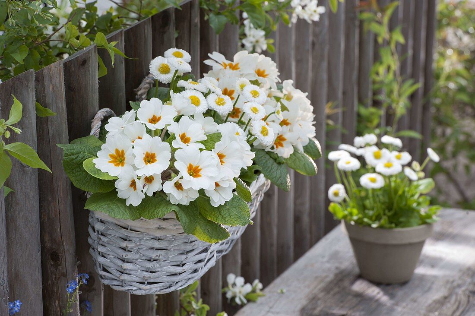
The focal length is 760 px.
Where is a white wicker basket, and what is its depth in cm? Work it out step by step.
Location: (156, 247)
Edges: (90, 251), (241, 234)
Size in pixels = sqrt((241 - 90)^2 + (251 - 234)^2) = 152 px
Real size: about 20.2 cm
Distance from the camera = focal length * real size / size in pixels = 760 * 20.2 / 152 = 101.0 cm
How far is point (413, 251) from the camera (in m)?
1.476
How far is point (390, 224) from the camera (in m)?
1.459
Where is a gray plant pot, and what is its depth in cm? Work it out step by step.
Location: (387, 251)
Edges: (353, 250), (419, 251)
Size in pixels = sqrt((419 - 353)^2 + (251 - 250)^2) = 66 px
Real size: about 13.0 cm
Distance from the camera = focal length * real size / size in pixels = 760 * 13.0 / 66 = 149.7 cm
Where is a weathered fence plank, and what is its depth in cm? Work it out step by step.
Location: (80, 127)
Edges: (79, 52), (92, 314)
Size in pixels = sqrt((92 - 79)^2 + (314 - 52)^2) = 262 px
Real size: about 36.6 cm
Distance from the camera = focal length * real size / size in pixels = 760 * 36.6 / 262 = 106.2 cm
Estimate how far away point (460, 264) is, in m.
1.601
